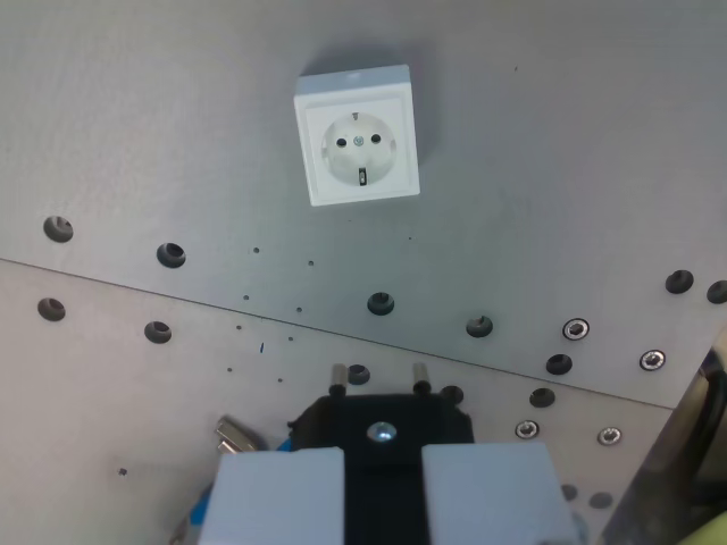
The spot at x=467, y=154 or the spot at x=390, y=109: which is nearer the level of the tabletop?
The spot at x=467, y=154.
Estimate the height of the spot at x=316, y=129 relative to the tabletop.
5.1 centimeters.
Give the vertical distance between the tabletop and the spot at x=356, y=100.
4.9 centimeters.
